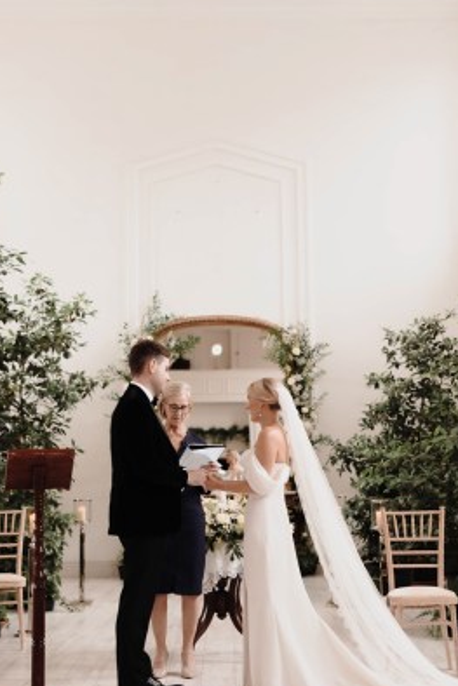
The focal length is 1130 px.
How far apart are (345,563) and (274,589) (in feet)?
1.57

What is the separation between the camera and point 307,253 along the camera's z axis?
13.7 metres

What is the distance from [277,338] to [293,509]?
2048 mm

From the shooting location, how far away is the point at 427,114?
1389cm

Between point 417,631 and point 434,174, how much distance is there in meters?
6.51

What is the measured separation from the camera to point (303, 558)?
40.8 feet

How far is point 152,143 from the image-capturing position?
1384cm

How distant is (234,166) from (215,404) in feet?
9.68

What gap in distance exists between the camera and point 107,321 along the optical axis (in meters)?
13.6

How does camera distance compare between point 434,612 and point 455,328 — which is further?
point 455,328

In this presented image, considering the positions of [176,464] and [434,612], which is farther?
[434,612]

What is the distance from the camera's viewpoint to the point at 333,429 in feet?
44.2

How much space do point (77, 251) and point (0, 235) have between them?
93 centimetres

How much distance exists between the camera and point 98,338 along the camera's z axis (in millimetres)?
13545

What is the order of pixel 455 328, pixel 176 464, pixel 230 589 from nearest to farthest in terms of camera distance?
pixel 176 464 < pixel 230 589 < pixel 455 328

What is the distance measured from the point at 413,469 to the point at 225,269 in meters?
5.05

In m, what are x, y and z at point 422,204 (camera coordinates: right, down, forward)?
(2.36, -1.69, 13.76)

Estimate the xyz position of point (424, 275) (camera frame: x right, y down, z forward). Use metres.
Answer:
(2.36, -0.81, 13.66)

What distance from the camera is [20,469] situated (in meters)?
6.13

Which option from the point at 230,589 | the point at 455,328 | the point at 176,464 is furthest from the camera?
the point at 455,328

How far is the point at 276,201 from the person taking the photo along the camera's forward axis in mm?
13833

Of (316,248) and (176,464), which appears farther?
(316,248)

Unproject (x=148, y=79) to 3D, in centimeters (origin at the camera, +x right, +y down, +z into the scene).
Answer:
(-99, -326, 1390)
